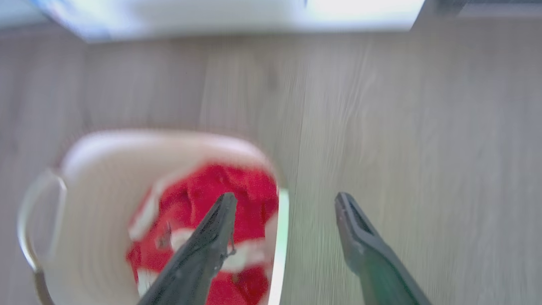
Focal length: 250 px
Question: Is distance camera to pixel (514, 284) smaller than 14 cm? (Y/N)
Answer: N

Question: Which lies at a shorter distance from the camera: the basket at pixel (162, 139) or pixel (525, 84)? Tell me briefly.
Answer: The closer one is the basket at pixel (162, 139).

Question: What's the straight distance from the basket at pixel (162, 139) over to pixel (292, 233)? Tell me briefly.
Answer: Estimated: 23.4 cm.

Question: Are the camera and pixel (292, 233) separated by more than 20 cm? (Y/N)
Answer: Y

